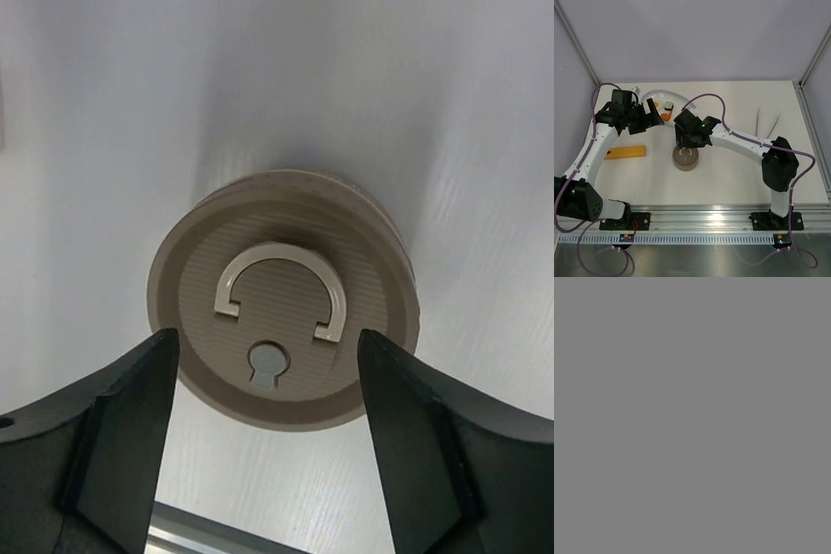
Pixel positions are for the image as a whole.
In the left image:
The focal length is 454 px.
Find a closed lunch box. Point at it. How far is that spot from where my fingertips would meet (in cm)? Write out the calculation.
Where the fingertips would meet: pixel (266, 341), depth ≈ 14.9 cm
Closed lunch box: pixel (280, 231), depth ≈ 17.6 cm
Forward = object depth - fingertip depth = 17.6 - 14.9 = 2.7 cm
Right of the fingertips ≈ 0.5 cm
Down from the fingertips ≈ -3.9 cm
Distance = √(forward² + right² + down²) = √(2.7² + 0.5² + (-3.9)²) = 4.8 cm
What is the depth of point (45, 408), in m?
0.085
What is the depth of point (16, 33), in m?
0.238
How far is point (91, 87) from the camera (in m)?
0.239
